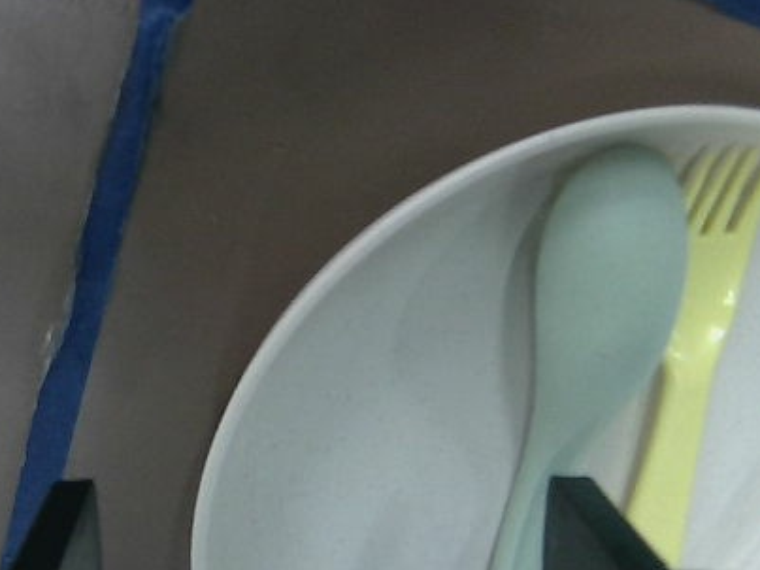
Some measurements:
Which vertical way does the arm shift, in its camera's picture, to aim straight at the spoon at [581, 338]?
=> up
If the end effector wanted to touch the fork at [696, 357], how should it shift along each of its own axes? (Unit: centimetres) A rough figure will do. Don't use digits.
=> ten centimetres right, one centimetre up and seven centimetres forward
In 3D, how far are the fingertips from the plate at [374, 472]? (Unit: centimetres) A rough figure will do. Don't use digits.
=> seven centimetres
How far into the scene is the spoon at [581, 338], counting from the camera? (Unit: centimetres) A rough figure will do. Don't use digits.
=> twenty centimetres
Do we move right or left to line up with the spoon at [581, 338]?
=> right
